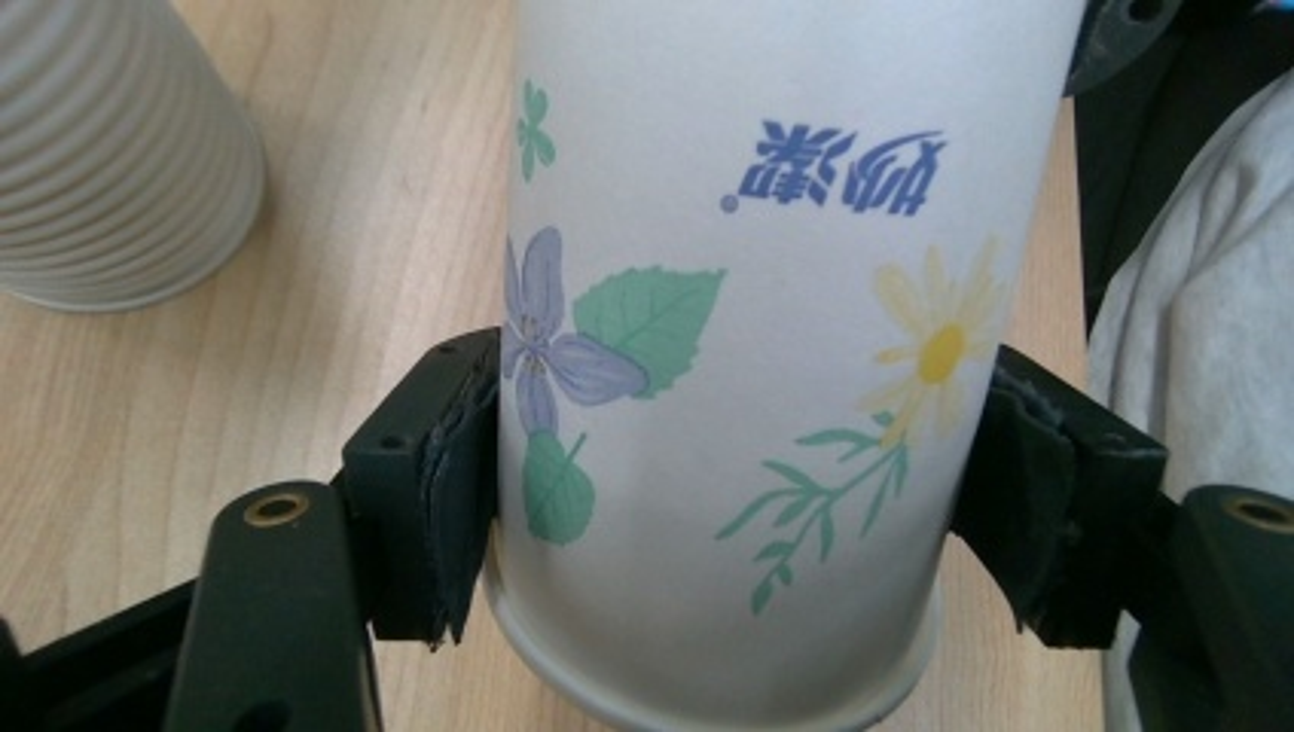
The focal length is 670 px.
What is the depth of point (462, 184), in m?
0.184
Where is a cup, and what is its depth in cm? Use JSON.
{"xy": [782, 150], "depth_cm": 5.5}
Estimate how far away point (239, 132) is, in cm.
16.1
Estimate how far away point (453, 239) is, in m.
0.180
